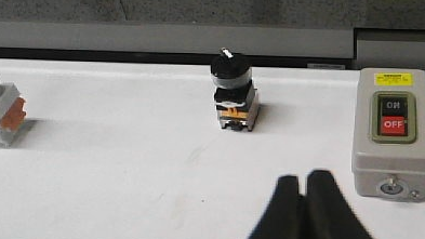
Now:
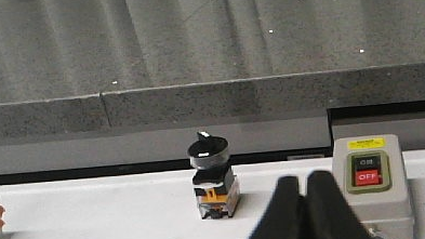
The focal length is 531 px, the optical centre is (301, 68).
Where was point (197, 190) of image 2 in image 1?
[218, 106]
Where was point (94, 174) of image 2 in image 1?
[111, 59]
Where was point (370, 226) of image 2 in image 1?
[390, 176]
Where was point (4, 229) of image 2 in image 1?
[27, 118]
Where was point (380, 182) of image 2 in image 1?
[405, 133]
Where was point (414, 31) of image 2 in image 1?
out of view
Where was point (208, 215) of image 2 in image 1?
[228, 126]
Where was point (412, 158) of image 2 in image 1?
out of view
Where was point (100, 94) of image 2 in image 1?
out of view
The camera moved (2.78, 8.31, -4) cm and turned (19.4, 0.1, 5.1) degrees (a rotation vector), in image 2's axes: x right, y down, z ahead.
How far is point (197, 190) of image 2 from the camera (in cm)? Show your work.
Match in image 1: (218, 106)
Lens distortion: small
Corrected for the turn = (218, 106) rotated by (-19.4, -0.1, -5.1) degrees = (222, 307)
Parallax in y = 307 - 190 = 117 px
Pixels from centre = 307 - 68 = 239 px
Depth = (focal length · move down - pixels from centre · move ahead) / parallax = (531 · 8.31 - 239 · (-4)) / 117 = (4412.61 - (-956)) / 117 = 5368.61 / 117 = 45.9 cm
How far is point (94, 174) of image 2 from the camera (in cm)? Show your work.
Match in image 1: (111, 59)
Lens distortion: small
Corrected for the turn = (111, 59) rotated by (-19.4, -0.1, -5.1) degrees = (107, 263)
Parallax in y = 263 - 174 = 89 px
Pixels from centre = 263 - 68 = 195 px
Depth = (focal length · move down - pixels from centre · move ahead) / parallax = (531 · 8.31 - 195 · (-4)) / 89 = (4412.61 - (-780)) / 89 = 5192.61 / 89 = 58.3 cm
